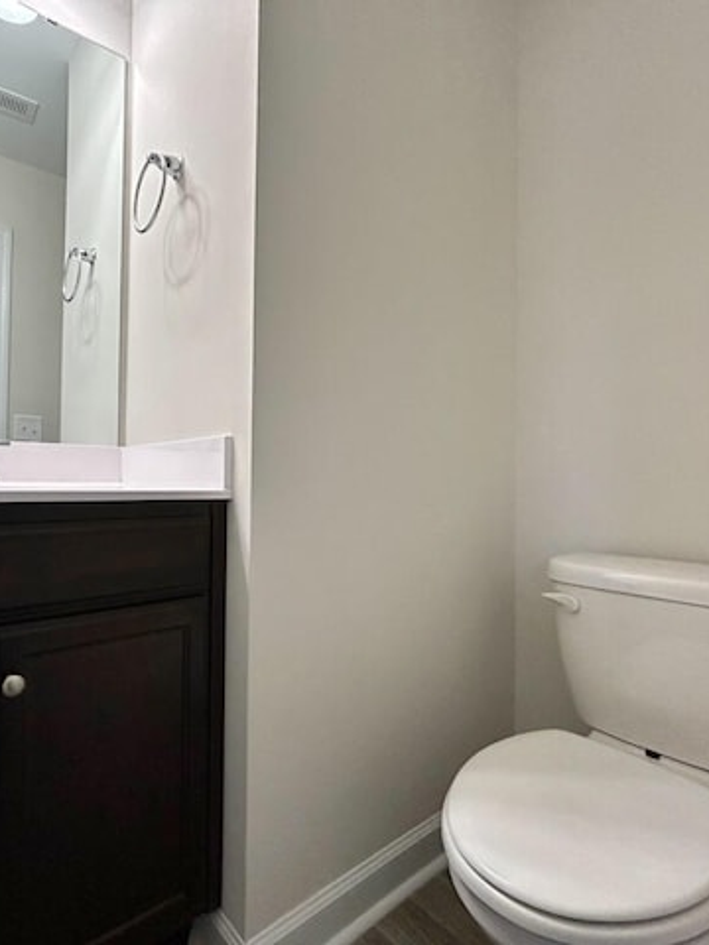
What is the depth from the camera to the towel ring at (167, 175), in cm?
121.1
